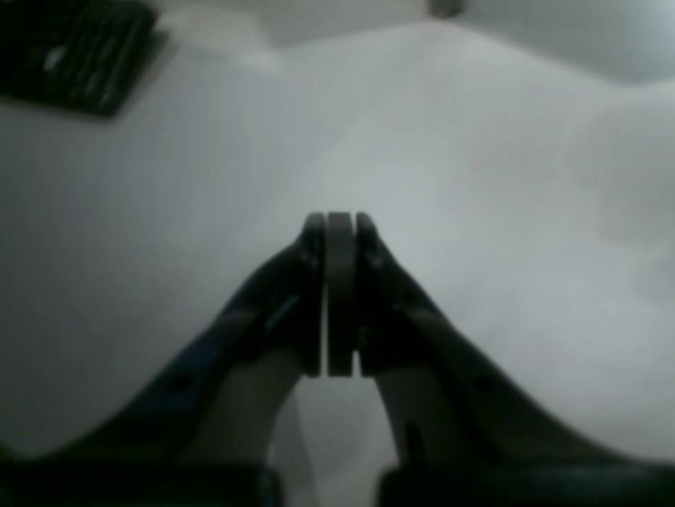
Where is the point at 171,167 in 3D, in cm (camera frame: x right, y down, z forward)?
(-13.0, -6.7, 30.1)

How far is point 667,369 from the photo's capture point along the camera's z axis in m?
0.188

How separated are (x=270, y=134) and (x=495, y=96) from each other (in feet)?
0.542

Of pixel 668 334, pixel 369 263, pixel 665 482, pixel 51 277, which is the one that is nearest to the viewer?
pixel 665 482

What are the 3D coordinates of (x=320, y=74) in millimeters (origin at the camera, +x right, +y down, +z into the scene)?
(-14, -143, 306)

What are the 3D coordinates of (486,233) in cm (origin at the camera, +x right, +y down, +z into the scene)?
(9.1, -1.2, 23.6)

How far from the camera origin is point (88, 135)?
337 millimetres

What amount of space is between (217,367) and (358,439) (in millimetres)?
164

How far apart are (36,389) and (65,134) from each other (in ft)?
0.735

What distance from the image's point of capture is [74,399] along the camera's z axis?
0.244 m

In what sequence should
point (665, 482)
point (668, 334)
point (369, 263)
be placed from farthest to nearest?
point (668, 334), point (369, 263), point (665, 482)

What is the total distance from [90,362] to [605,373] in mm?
308

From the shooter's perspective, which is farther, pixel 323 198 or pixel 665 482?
pixel 323 198

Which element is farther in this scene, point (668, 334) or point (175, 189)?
point (175, 189)

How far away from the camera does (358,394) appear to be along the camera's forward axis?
213mm

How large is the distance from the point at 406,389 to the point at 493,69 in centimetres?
27.5

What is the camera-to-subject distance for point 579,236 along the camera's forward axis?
0.226 m

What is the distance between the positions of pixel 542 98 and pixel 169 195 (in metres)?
0.277

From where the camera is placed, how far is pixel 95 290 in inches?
10.74

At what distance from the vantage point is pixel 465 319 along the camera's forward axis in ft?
0.721

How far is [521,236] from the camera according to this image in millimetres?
232

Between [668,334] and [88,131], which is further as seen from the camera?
[88,131]

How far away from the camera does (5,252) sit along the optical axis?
0.307m
